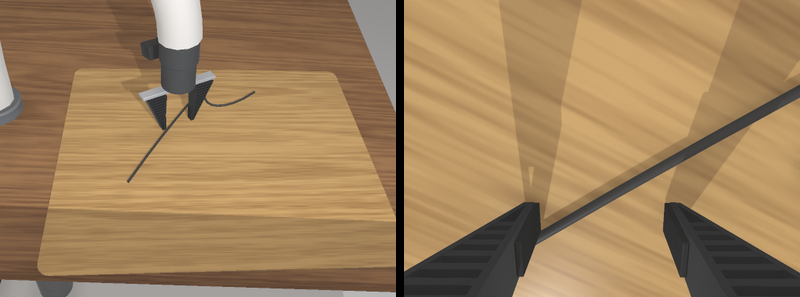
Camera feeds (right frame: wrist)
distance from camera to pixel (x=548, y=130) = 10.9 centimetres.
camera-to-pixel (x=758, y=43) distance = 10.0 centimetres.
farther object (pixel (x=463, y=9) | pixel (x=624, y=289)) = Pixel (x=624, y=289).
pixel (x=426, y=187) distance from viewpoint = 11.6 centimetres.
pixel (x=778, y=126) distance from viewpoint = 10.8 centimetres.
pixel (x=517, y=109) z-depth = 10.7 centimetres.
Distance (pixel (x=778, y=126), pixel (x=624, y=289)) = 9.1 centimetres.
